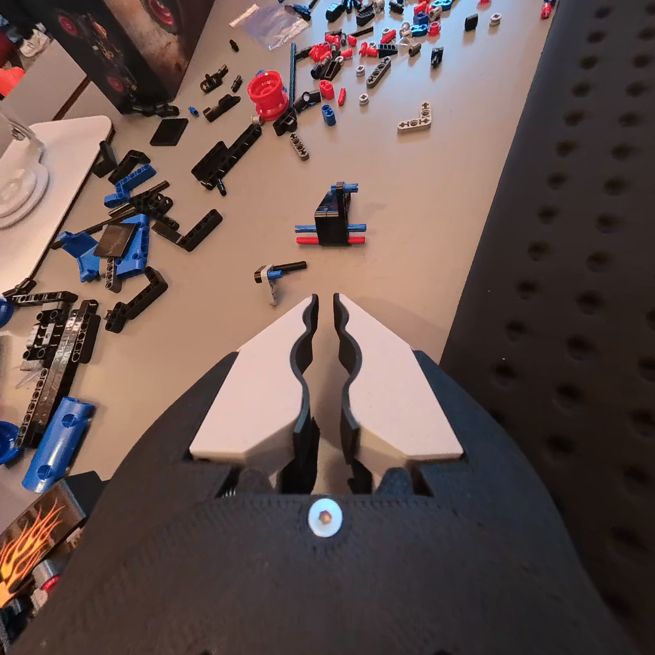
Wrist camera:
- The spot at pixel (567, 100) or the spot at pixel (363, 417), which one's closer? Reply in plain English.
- The spot at pixel (363, 417), it seems.
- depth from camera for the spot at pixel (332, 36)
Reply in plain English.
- About 25.1 cm from the camera.
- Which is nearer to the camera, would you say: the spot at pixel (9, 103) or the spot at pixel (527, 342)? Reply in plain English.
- Should be the spot at pixel (527, 342).
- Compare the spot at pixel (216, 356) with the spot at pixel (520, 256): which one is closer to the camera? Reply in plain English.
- The spot at pixel (520, 256), it seems.
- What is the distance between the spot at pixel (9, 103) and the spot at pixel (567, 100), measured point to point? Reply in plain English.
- I'd say 66.9 cm.
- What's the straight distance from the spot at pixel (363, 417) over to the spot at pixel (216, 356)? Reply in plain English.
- They're about 13.9 cm apart.
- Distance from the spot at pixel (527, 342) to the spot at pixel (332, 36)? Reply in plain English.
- 31.3 cm
